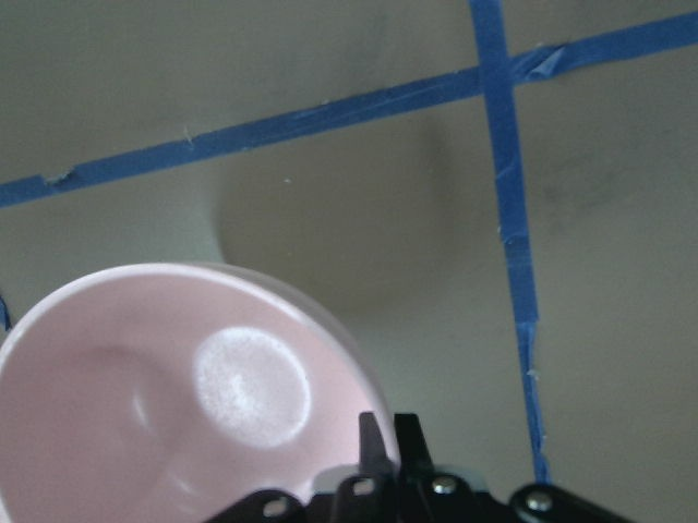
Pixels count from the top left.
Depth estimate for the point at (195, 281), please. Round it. ~20 centimetres
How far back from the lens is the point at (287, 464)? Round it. ~20 centimetres
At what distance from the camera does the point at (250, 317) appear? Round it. ~19 centimetres
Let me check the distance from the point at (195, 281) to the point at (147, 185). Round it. ~5 centimetres
